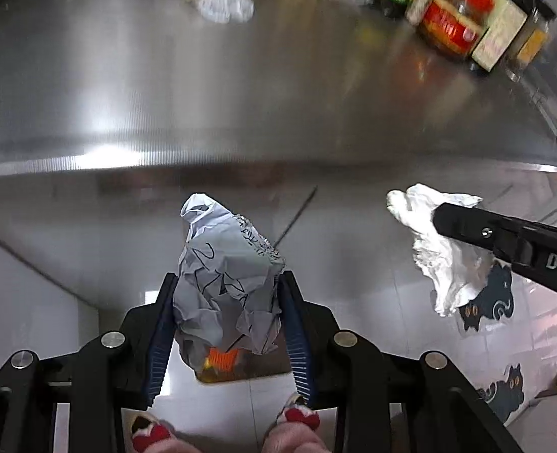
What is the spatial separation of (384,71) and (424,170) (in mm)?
110

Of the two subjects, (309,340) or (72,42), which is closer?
(309,340)

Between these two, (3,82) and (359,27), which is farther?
(359,27)

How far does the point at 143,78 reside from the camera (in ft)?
0.61

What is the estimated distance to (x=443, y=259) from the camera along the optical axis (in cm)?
16.2

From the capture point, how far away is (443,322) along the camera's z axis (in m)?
1.11

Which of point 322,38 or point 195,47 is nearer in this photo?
point 195,47

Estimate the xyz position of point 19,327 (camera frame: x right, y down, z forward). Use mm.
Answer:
(-352, 153, 306)

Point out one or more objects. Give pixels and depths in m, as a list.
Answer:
- steel counter (180,90): 0.188 m
- crumpled grey printed paper wad (226,276): 0.108 m

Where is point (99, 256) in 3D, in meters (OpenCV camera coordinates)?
(-0.236, 0.044, 0.364)

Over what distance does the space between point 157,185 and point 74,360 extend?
0.14 m

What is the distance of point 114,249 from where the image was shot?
346 mm

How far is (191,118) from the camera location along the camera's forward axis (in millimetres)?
180

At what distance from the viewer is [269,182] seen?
203 mm

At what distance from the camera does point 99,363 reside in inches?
2.40

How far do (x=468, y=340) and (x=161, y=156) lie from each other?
56.13 inches

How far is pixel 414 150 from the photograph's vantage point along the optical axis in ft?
0.73

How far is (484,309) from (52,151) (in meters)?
1.57
